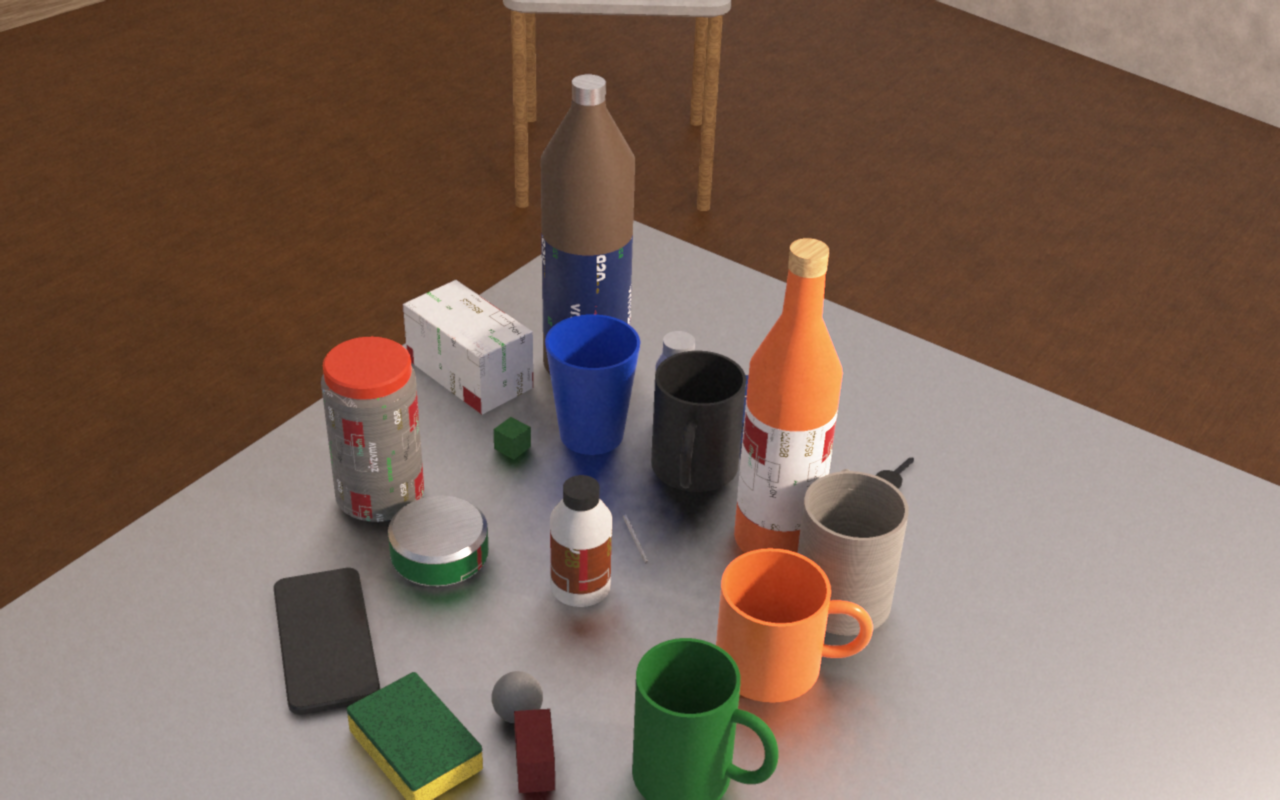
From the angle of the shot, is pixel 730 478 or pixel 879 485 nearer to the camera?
pixel 879 485

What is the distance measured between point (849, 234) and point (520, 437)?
1.83 metres

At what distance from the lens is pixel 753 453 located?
1270mm

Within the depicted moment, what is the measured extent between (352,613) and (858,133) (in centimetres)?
246.9

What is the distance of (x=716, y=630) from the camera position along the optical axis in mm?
1264

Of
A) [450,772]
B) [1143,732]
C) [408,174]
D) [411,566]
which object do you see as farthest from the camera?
[408,174]

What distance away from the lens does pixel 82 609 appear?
1261 millimetres

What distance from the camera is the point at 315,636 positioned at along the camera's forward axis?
123.4 cm

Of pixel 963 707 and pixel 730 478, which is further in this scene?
pixel 730 478

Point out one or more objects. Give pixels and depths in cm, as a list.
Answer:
- mug (781,599): 124.7 cm
- box (469,346): 145.1 cm

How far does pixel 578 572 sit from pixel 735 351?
403 mm

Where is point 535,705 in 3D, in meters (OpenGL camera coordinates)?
(-0.080, -0.234, -1.162)

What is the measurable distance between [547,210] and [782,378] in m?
0.33

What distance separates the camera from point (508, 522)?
1360 mm

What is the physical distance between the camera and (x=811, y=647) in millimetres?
1181

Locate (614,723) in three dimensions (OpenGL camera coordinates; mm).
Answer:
(-20, -252, -1182)

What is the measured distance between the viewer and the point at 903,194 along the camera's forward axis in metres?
3.26

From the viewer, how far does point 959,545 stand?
135.4 centimetres
